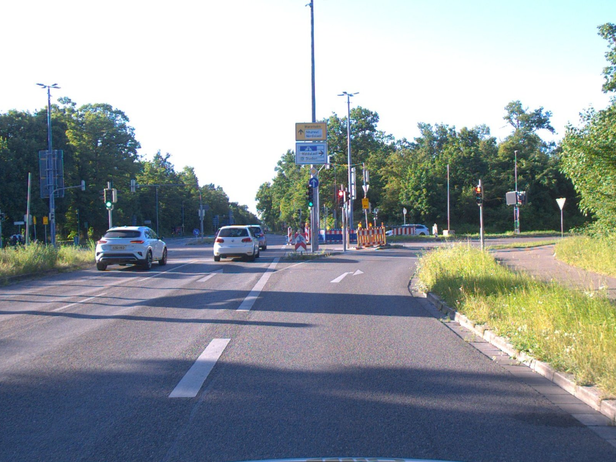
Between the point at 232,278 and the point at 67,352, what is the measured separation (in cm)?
1117

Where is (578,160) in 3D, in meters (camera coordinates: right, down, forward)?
(11.06, -2.75, 25.15)

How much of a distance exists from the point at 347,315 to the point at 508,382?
15.7 ft

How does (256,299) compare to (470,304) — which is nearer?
(470,304)

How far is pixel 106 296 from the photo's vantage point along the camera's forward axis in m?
14.1

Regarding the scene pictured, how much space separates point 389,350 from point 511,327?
1.68m

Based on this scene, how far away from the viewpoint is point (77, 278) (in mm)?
19108

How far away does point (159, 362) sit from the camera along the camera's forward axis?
720 cm

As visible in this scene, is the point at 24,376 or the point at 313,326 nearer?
the point at 24,376

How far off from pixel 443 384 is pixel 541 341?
148 centimetres

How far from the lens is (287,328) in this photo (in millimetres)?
9508

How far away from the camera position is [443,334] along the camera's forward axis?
29.3 feet

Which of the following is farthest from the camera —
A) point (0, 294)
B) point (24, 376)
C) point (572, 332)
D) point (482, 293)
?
point (0, 294)

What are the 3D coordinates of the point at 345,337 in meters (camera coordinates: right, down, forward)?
(0.52, 1.42, 8.66)

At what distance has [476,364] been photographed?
6.96 m

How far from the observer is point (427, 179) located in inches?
3128

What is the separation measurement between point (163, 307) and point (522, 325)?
7079 millimetres

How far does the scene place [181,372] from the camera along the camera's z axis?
261 inches

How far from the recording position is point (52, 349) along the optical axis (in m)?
8.07

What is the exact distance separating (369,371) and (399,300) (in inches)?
254

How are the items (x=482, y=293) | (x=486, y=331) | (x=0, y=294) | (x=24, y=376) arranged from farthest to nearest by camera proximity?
(x=0, y=294) → (x=482, y=293) → (x=486, y=331) → (x=24, y=376)

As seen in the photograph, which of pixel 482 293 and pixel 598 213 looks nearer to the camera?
pixel 482 293

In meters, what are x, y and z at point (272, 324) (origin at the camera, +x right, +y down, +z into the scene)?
(-0.56, 1.41, 9.86)
